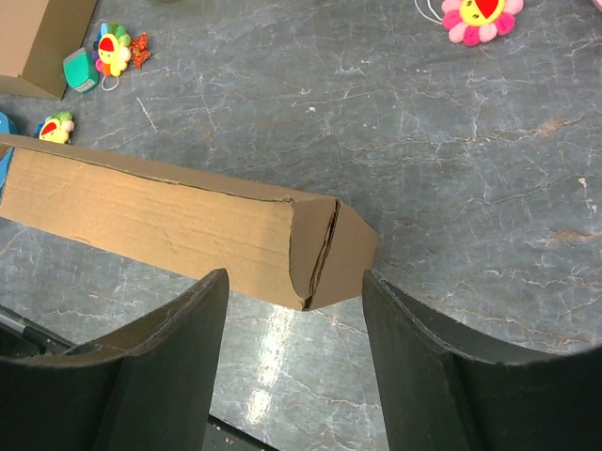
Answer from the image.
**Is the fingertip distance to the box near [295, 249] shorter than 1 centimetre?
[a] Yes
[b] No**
b

